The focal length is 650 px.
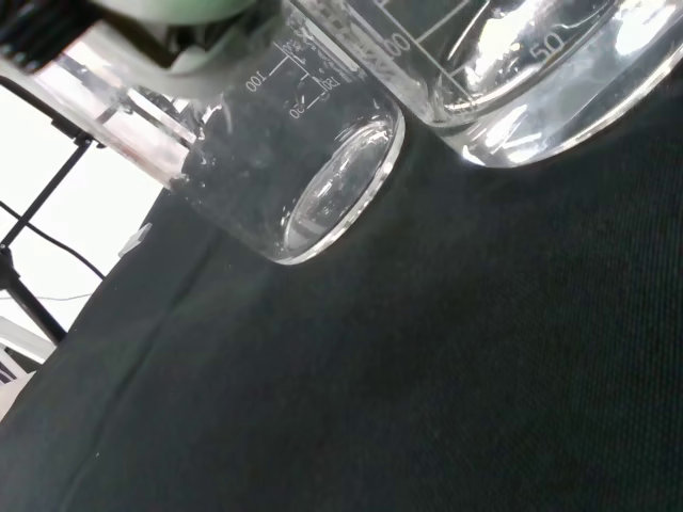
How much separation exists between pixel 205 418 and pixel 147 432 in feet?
0.132

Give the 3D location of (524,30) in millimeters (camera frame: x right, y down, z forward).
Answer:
(31, -39, 113)

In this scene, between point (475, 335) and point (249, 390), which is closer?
point (475, 335)

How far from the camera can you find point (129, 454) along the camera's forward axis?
0.211 metres

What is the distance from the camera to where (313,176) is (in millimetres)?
195

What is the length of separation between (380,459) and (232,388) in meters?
0.077

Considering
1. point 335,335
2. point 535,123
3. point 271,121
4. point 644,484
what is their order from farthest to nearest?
point 271,121 → point 335,335 → point 535,123 → point 644,484

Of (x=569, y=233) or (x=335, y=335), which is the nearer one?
(x=569, y=233)

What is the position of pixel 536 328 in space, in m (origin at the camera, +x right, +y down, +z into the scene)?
(0.030, 0.011, 0.101)

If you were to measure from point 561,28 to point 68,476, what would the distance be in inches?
9.09

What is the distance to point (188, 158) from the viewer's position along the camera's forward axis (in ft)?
0.611

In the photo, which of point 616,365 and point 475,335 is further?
point 475,335

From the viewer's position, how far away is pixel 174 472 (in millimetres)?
175

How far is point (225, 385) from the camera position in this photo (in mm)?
183

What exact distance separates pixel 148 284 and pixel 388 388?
25.6 centimetres

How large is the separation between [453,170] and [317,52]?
2.26 inches

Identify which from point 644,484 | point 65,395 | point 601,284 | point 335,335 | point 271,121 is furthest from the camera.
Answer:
point 65,395

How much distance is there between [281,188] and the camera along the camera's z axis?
0.195m

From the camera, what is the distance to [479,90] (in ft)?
0.393

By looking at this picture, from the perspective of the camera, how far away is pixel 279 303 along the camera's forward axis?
0.619 ft

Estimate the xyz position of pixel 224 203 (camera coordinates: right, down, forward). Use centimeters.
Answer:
(-3.6, -1.6, 19.5)

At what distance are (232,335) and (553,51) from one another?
0.130 m

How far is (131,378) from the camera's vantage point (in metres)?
0.263
